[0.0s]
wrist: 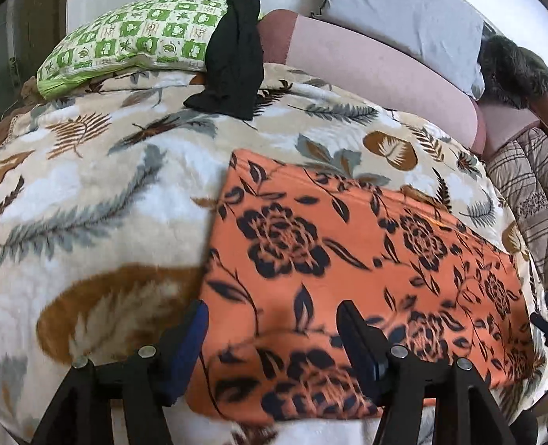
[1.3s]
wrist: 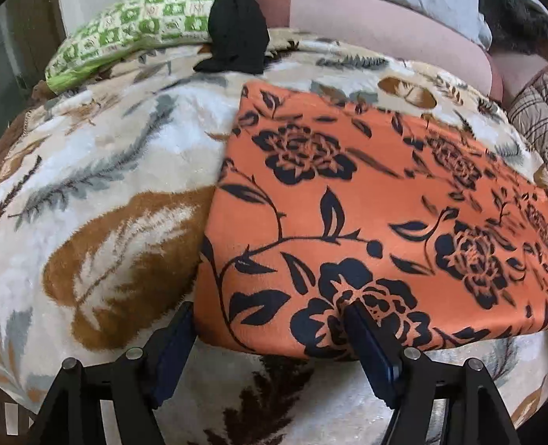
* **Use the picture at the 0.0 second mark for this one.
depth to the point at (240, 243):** 7 inches
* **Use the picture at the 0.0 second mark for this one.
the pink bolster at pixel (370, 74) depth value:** 20 inches
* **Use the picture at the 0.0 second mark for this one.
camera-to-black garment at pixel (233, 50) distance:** 15 inches
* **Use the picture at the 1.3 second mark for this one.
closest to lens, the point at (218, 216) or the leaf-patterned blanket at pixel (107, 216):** the point at (218, 216)
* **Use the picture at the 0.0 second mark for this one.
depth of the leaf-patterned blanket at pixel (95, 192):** 8 inches
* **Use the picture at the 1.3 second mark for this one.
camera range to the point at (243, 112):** 8 inches
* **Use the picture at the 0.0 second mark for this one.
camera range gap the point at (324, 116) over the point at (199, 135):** 7 inches
